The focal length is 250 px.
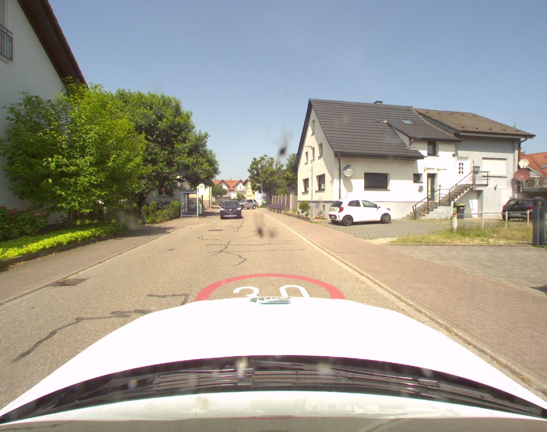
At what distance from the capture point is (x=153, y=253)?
7.59 metres

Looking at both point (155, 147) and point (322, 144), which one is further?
point (155, 147)

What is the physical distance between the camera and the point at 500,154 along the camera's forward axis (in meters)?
19.6

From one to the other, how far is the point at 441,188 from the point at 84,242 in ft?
69.7

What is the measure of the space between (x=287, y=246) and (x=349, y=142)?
11.5 m

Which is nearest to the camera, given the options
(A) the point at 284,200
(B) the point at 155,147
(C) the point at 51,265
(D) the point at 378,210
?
(C) the point at 51,265

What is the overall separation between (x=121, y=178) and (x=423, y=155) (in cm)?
1785

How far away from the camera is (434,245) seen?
834 centimetres

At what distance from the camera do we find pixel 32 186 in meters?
8.35

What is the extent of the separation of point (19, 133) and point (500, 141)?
93.8 feet

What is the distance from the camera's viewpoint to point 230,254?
24.2 feet

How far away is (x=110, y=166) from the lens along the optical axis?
357 inches

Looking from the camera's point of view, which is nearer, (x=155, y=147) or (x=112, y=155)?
(x=112, y=155)

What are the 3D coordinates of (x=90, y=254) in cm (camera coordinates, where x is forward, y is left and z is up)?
(733, 530, -109)

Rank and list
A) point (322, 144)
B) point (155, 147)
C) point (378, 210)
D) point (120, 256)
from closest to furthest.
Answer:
point (120, 256) → point (378, 210) → point (322, 144) → point (155, 147)

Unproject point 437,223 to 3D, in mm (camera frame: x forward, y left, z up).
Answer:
(14047, -8882, -390)

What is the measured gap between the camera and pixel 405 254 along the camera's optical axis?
22.7 ft

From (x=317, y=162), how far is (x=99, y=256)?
16371 millimetres

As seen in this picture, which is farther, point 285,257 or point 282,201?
point 282,201

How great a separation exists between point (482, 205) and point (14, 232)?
26.6 meters

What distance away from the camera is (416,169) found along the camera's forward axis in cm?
1816

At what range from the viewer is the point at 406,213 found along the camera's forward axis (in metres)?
18.3

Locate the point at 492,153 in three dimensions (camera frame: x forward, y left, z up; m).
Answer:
(19.40, -16.51, 4.66)
